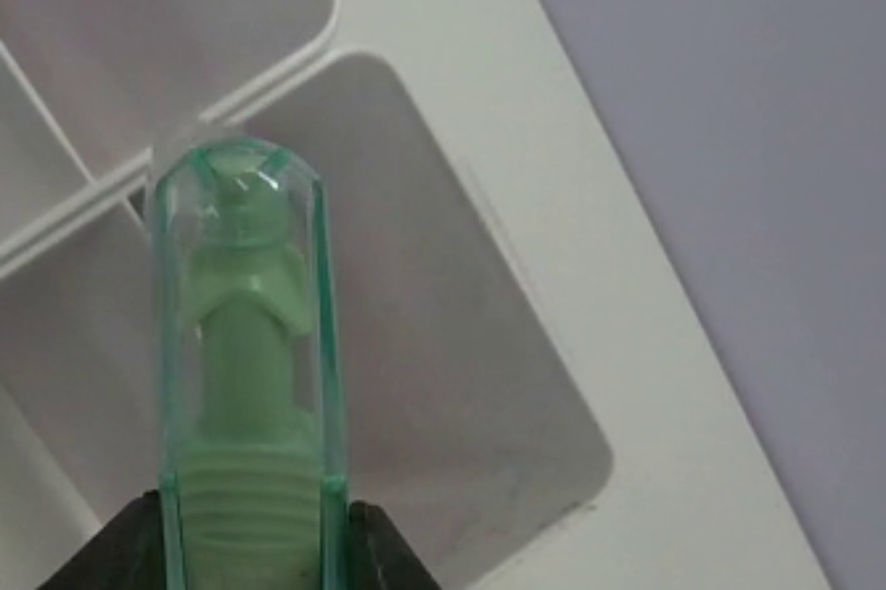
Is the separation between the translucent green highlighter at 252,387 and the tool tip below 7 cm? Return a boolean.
True
